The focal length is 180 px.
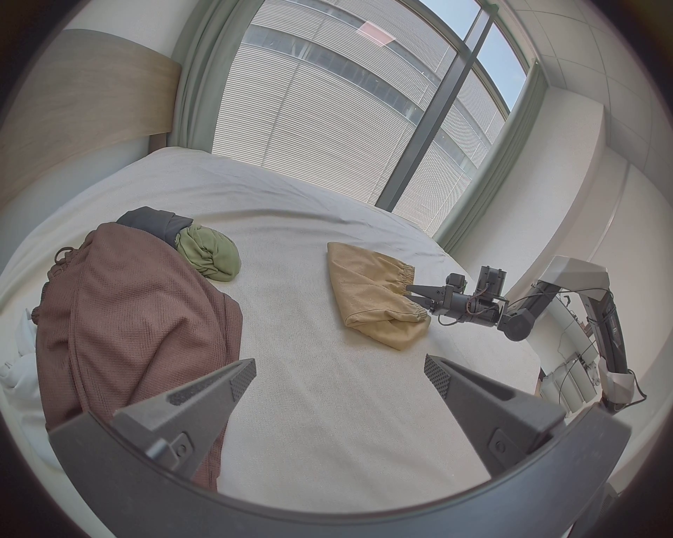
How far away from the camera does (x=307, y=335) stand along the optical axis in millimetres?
271

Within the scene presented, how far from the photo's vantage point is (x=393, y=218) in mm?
1310

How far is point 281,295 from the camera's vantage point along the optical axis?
0.311m

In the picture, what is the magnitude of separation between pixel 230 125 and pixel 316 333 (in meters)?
1.252

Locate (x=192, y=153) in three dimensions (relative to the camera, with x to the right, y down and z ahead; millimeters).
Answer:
(-744, -600, 678)

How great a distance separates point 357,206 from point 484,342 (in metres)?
0.941

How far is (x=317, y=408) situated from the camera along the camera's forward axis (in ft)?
0.626

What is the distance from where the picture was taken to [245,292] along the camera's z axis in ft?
0.917

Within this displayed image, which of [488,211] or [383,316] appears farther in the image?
[488,211]

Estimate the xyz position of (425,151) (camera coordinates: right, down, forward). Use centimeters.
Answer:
(69.0, -92.1, 116.5)

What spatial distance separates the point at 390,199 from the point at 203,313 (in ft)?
4.924

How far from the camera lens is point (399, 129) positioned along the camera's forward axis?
1.131m

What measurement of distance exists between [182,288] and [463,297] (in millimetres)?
485

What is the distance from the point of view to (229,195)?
1.635 ft

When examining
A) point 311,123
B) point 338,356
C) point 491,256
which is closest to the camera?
point 338,356

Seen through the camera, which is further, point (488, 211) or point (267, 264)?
point (488, 211)

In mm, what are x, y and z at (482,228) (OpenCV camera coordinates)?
(1603, -454, 1641)

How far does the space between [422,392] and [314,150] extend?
1.350 metres

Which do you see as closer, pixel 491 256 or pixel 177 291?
pixel 177 291

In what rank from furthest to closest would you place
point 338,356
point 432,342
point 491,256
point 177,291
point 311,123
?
point 491,256 > point 311,123 > point 432,342 > point 338,356 > point 177,291

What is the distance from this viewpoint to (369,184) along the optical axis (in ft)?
4.531

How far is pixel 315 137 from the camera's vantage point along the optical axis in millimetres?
1031

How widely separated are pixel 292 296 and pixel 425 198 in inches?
64.52
